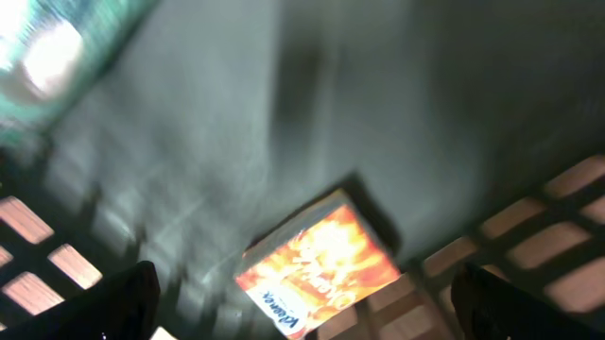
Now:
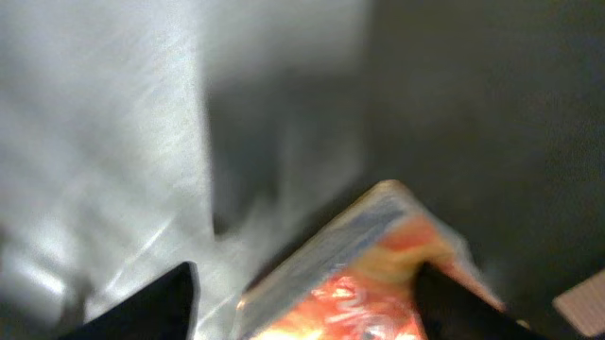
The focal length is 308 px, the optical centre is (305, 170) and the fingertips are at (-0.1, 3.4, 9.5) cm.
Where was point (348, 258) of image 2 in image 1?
[309, 225]
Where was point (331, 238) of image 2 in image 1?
[305, 215]
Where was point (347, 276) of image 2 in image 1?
[307, 236]
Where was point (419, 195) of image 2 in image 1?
[355, 201]
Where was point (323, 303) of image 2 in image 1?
[293, 250]
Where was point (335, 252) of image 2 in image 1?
[304, 222]
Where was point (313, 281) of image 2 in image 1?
[289, 237]
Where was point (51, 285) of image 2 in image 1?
[123, 231]
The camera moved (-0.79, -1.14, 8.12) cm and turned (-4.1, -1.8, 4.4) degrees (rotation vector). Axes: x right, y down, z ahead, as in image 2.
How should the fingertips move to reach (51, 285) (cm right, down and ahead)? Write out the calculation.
In image 1: (123, 231)
Lens distortion: small
With the camera's turn undone = (123, 231) rotated by (4.1, 1.8, -4.4) degrees = (142, 220)
Parallax in x = 142 − 51 = 91 px
Pixels from centre = 142 − 305 = -163 px
Depth = (focal length × move right − pixels from centre × move ahead) / parallax = (308 × (-0.79) − (-163) × 8.12) / 91 = (-243.32 − (-1323.56)) / 91 = 1080.24 / 91 = 11.9 cm
Right of the camera = (x − centre x) × depth / focal length = (51 − 305) × 11.9 / 308 = -9.8 cm
Down from the camera = (y − centre y) × depth / focal length = (285 − 170) × 11.9 / 308 = 4.4 cm
From the fingertips = (right, down, depth) − fingertips = (-9.8, 4.4, 11.9) − (-0.1, 3.4, 9.5) = (-9.7, 1.0, 2.4) cm
Between the fingers? no
